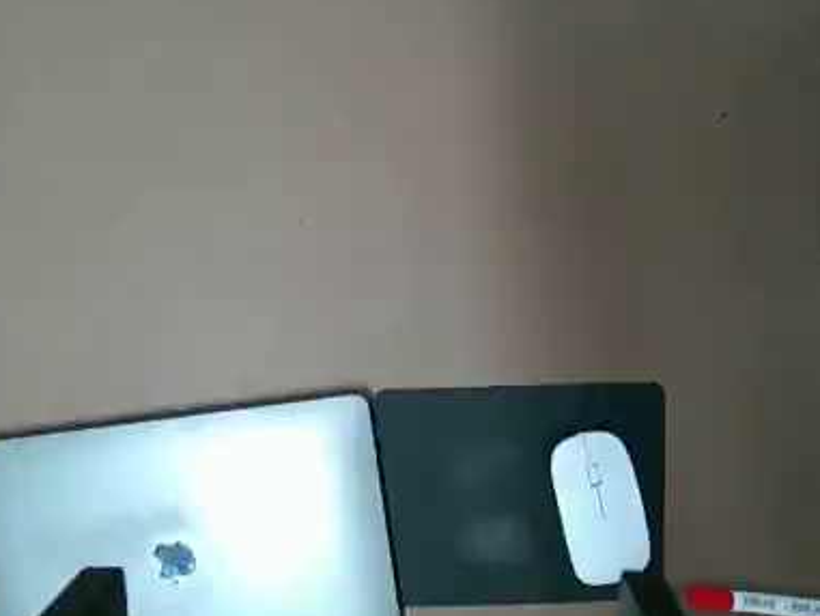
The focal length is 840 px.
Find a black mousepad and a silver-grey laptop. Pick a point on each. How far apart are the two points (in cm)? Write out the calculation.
Black mousepad: at (465, 451), depth ≈ 59.8 cm
Silver-grey laptop: at (239, 520), depth ≈ 59.6 cm
Difference in the image plane ≈ 16.9 cm
Depth difference = 59.8 - 59.6 = 0.2 cm
Total distance = √(difference in the image plane² + depth difference²) = √(16.9² + 0.2²) = 16.9 cm
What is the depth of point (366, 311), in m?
0.59
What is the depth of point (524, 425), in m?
0.60
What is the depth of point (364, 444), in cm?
59.0
